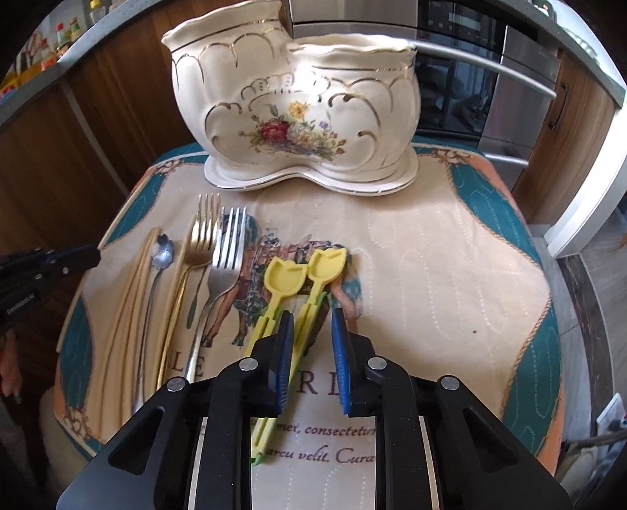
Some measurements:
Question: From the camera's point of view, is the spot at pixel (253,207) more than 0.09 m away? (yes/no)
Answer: Yes.

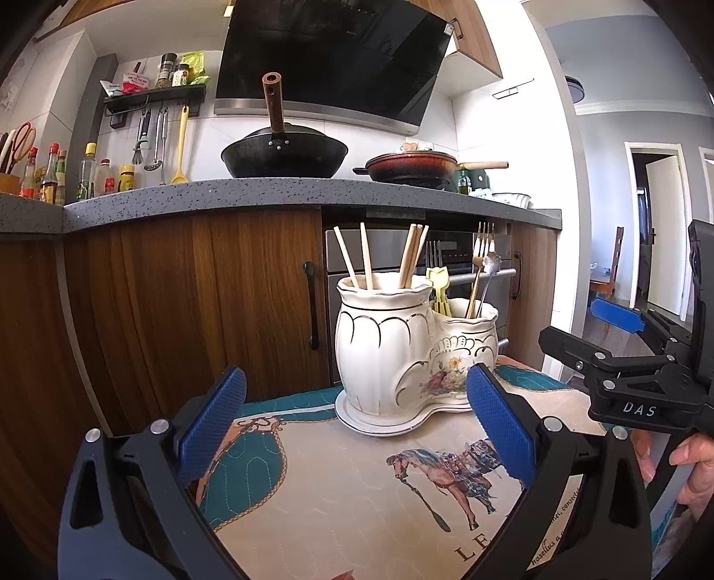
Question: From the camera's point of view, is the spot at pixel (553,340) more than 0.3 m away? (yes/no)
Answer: No.

